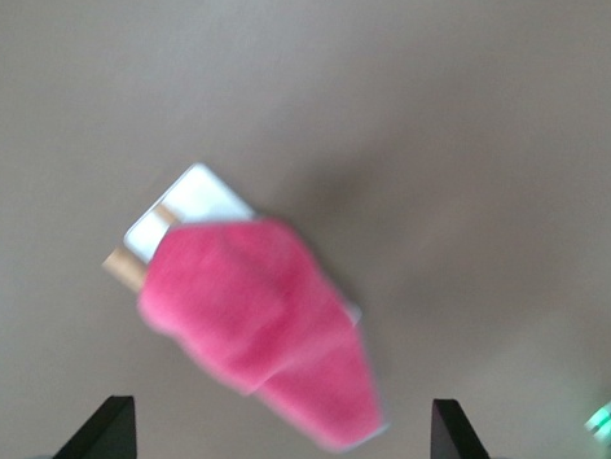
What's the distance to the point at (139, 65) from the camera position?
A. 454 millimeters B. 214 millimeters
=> A.
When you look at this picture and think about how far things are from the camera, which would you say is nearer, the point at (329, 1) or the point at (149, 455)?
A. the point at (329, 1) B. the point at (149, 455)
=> A.
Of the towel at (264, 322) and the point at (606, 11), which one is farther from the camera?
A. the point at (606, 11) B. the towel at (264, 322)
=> A.
